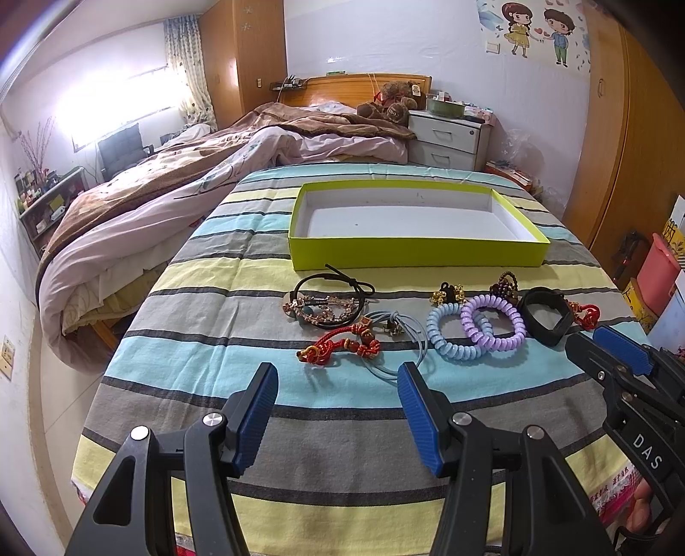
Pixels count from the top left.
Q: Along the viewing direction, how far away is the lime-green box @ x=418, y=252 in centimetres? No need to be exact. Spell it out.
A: twenty-three centimetres
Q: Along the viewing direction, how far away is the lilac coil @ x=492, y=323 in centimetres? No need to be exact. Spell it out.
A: nineteen centimetres
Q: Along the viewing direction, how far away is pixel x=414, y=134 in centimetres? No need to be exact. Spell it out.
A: one hundred sixteen centimetres
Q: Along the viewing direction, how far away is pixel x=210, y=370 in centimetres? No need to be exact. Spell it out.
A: sixteen centimetres
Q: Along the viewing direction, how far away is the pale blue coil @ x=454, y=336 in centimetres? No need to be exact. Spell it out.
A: eighteen centimetres
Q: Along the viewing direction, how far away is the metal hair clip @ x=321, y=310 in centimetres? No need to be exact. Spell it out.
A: twenty centimetres
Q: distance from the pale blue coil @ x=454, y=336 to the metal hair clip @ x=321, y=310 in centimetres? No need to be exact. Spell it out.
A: ten centimetres
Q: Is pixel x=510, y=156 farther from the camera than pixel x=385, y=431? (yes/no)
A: yes
